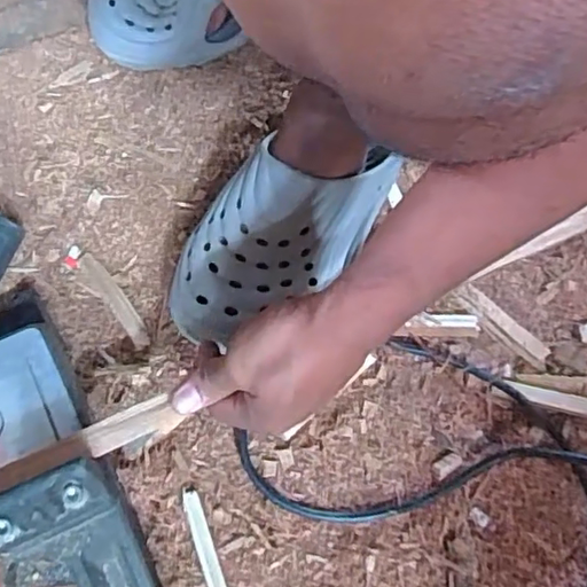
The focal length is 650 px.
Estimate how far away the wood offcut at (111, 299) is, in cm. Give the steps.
Endpoints: (78, 260), (150, 343)
True size: about 9.3 cm
Size in the image = sqrt((150 - 78)^2 + (343 - 260)^2) = 110 px
Distance = focal length * true size / size in the image = 650 * 9.3 / 110 = 55.0 cm
